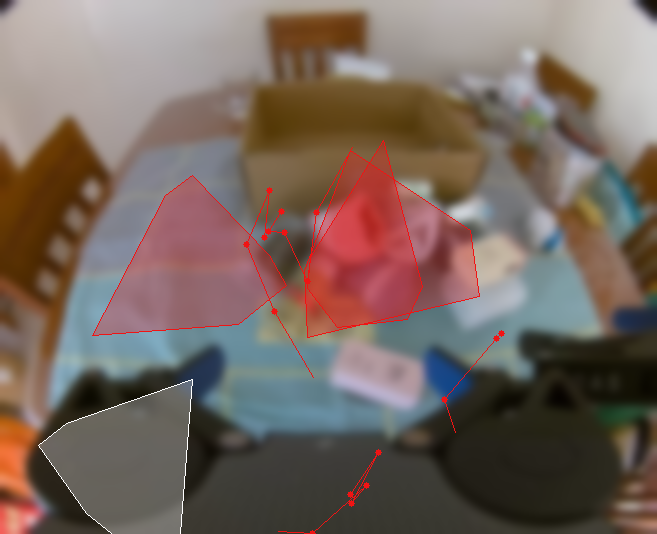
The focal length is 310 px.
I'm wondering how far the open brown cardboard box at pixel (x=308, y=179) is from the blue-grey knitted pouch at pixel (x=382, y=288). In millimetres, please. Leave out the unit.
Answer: 145
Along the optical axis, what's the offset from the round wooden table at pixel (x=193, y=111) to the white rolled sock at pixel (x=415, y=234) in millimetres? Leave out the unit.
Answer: -287
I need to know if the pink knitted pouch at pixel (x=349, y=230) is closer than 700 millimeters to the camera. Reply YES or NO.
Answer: YES
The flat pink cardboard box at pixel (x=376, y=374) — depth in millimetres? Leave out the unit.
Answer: 251
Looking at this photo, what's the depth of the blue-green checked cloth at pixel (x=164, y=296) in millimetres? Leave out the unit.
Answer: 323
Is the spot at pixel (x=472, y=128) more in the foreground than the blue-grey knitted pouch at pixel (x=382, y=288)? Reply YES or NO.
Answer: NO
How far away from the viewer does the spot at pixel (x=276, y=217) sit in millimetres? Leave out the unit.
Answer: 380
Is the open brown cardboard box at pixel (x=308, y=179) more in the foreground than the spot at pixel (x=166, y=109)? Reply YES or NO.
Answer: YES
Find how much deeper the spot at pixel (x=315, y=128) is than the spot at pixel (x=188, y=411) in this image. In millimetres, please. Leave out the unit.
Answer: 427
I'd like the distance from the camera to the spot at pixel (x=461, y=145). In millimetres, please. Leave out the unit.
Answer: 370
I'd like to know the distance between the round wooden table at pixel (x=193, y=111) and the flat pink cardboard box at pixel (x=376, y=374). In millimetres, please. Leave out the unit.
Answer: 693
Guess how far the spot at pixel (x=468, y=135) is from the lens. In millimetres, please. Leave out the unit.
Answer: 346
